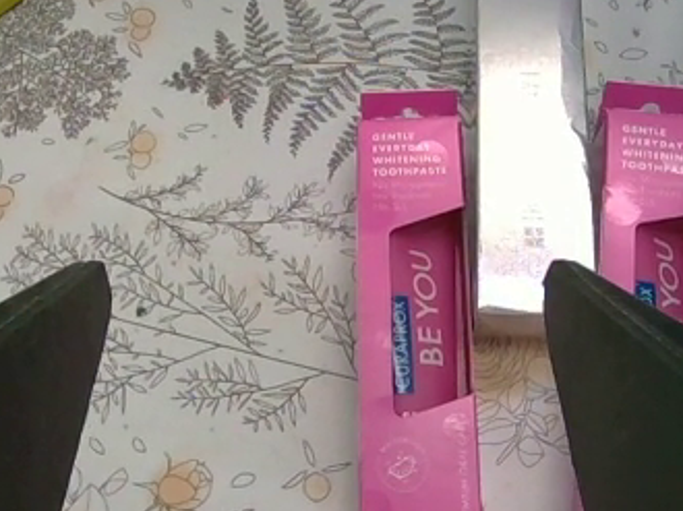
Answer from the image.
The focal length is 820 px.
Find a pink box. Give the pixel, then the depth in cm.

(423, 334), 27.0 centimeters

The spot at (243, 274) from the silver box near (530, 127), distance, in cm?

11.8

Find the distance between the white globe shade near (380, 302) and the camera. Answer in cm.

White globe shade not visible

